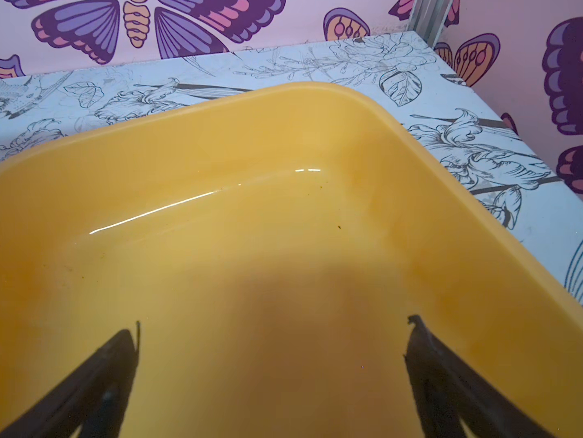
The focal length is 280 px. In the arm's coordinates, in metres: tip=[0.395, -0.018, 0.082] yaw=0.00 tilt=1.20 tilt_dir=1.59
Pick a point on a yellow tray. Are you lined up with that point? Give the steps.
Yellow tray: pixel (258, 222)
Spot straight below the gripper: (277, 383)
Gap right in the picture: about -0.013 m
Gap up in the picture: about 0.094 m
Picture right, in the arm's axes = (cos(yaw), sin(yaw)) = (cos(0.00), sin(0.00)) = (1.000, 0.000)
Picture up, in the arm's axes = (-sin(yaw), cos(yaw)) = (0.000, 1.000)
Move = gap right * picture right + gap up * picture up = -0.013 * (1.000, 0.000) + 0.094 * (0.000, 1.000) = (-0.013, 0.094) m
Target = tip + move = (0.395, -0.018) + (-0.013, 0.094) = (0.382, 0.076) m
Length of the move = sqrt((-0.013)^2 + 0.094^2) = 0.095 m
Lined up (within 0.02 m)? 0.095 >= 0.02, so no
